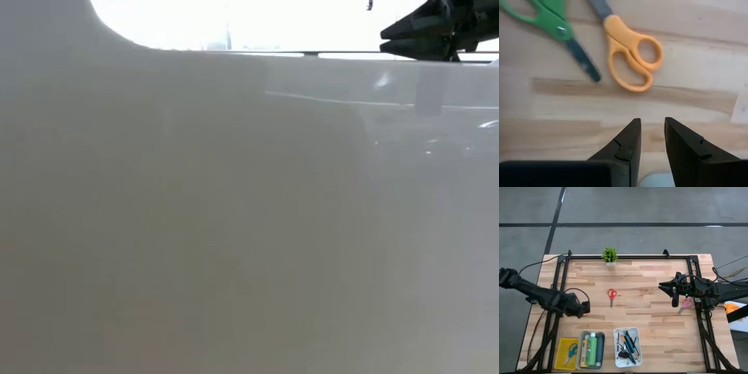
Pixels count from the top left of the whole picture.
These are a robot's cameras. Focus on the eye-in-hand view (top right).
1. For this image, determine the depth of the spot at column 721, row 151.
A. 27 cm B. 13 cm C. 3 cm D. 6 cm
D
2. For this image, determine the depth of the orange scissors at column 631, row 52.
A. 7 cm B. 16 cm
B
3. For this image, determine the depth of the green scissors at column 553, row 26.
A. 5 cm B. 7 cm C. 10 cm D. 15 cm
D
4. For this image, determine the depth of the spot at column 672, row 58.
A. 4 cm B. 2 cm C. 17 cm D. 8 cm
C
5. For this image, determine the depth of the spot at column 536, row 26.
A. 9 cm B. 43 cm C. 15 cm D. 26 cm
C
